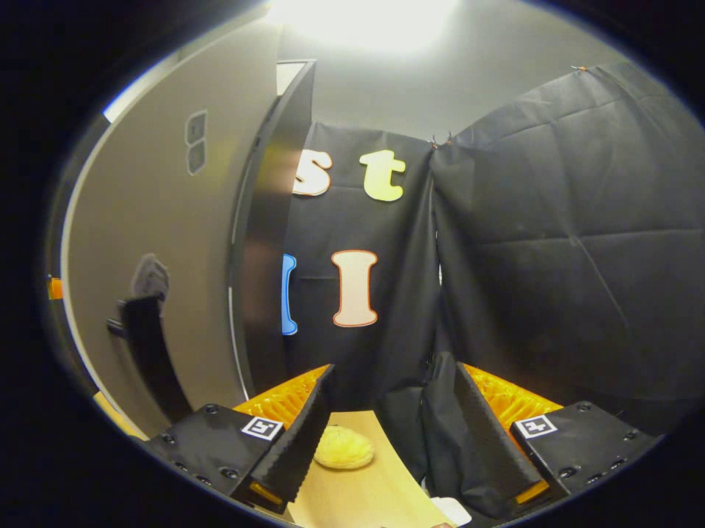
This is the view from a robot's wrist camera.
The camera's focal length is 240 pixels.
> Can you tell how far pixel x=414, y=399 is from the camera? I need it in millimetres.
~803 millimetres
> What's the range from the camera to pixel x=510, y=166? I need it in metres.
~0.512 metres
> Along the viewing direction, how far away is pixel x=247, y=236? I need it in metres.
~0.290 metres
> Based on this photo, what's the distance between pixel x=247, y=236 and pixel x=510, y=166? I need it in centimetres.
~69.0 centimetres
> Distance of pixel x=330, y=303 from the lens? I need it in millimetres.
~831 millimetres
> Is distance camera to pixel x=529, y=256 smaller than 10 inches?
No
